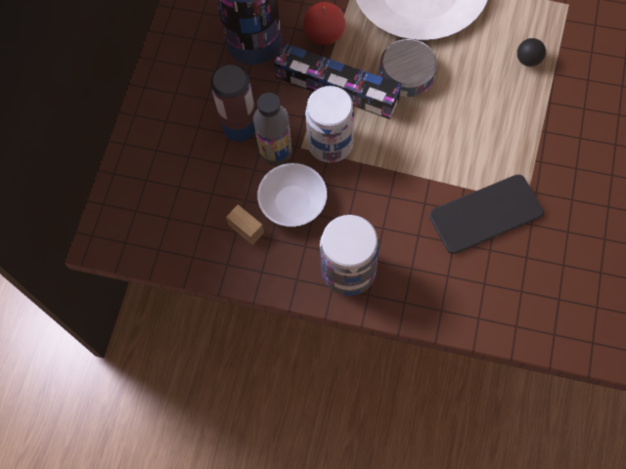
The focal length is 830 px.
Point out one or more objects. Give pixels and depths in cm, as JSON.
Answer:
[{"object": "jar", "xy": [330, 124], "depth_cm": 112.3}, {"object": "box", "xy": [339, 74], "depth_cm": 123.0}, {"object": "can", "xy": [234, 102], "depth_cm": 113.6}, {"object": "phone", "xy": [485, 213], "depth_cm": 118.1}]

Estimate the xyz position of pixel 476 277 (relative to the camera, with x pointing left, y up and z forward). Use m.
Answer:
(-0.226, -0.060, 1.155)

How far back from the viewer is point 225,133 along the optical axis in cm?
123.6

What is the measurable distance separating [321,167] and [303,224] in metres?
0.109

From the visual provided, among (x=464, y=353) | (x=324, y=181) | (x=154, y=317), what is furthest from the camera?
(x=154, y=317)

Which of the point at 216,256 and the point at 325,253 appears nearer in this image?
the point at 325,253

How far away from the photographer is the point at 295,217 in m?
1.192

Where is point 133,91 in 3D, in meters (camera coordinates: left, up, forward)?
(0.278, 0.222, 1.283)

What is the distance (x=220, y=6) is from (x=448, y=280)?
0.505 meters

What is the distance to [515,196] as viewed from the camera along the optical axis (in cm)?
118.9

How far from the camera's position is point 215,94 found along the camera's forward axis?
1131 millimetres

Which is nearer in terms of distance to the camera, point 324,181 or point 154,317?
point 324,181

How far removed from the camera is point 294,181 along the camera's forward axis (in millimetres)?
1209

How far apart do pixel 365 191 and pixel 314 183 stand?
0.075 m

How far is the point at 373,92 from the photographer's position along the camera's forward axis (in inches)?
47.91

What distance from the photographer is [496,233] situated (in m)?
1.170

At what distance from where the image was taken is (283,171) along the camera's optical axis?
1.200 metres

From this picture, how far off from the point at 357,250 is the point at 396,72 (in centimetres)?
33.1
